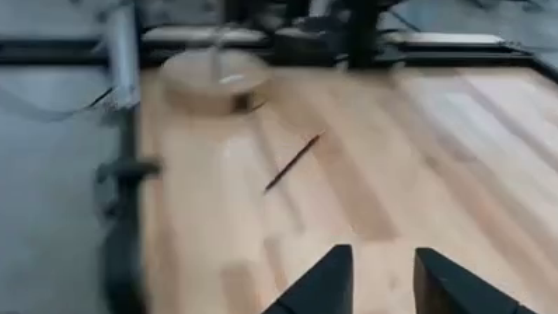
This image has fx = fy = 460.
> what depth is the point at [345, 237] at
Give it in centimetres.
42.2 centimetres
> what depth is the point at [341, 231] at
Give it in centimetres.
43.0 centimetres
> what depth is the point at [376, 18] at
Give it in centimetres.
73.8 centimetres
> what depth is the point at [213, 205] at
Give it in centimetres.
45.1 centimetres
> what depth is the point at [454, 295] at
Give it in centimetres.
7.4 centimetres
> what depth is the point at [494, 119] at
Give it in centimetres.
65.4 centimetres
